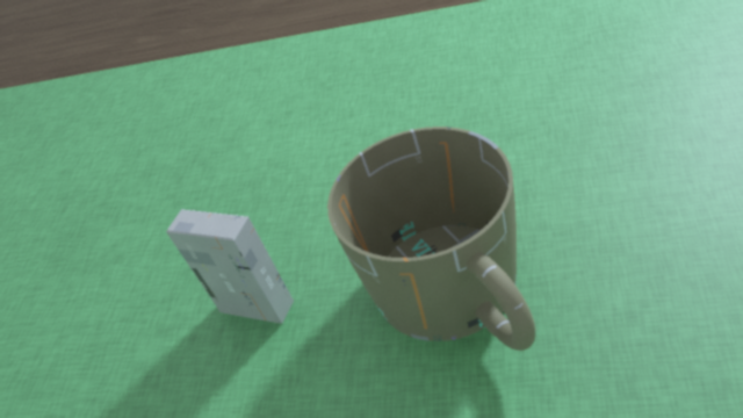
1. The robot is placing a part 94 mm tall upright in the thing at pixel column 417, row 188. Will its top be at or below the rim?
Nope
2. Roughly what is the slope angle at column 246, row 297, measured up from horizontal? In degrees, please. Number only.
90
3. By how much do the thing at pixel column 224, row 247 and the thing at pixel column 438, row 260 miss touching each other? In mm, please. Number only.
41
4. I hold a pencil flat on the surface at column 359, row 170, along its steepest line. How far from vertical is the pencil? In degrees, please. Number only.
2
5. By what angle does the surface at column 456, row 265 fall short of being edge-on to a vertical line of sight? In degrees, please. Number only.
3
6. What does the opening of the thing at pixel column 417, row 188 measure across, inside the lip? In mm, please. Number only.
84
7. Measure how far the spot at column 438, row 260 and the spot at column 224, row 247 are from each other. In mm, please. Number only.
110
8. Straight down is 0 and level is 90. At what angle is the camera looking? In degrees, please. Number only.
47
